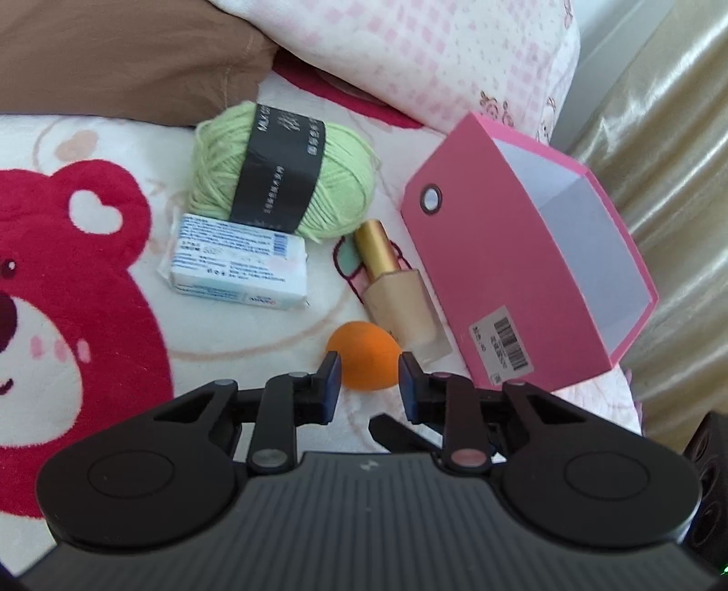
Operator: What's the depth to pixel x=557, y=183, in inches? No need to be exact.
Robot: 15 in.
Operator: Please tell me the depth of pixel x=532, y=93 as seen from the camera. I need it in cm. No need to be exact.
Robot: 42 cm.
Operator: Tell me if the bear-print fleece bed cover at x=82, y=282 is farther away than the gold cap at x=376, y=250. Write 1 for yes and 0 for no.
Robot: 0
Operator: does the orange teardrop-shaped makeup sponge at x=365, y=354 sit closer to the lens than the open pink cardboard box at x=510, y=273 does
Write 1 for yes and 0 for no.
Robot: 1
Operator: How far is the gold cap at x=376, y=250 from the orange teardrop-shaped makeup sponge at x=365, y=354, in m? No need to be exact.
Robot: 0.09 m.
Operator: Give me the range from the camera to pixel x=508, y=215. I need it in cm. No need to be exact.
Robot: 21 cm.
